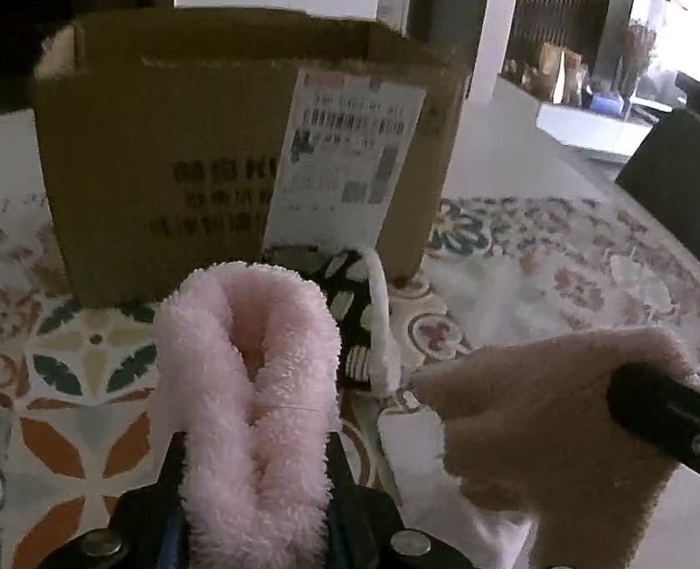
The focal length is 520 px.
Report the depth value at the light pink fluffy sock seen at (252, 385). -> Estimated at 11.1 centimetres.
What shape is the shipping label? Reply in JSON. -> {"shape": "rectangular"}
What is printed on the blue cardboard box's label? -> The cardboard box is brown, not blue, and its white label shows barcodes and small print.
Camera distance of the open cardboard box seen at (244, 151)? -> About 25.9 centimetres from the camera.
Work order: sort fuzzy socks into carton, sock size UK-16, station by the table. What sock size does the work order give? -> The work order gives the sock size as UK-16.
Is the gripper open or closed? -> The gripper in the foreground is partly closed, with fluffy fabric held between its jaws.
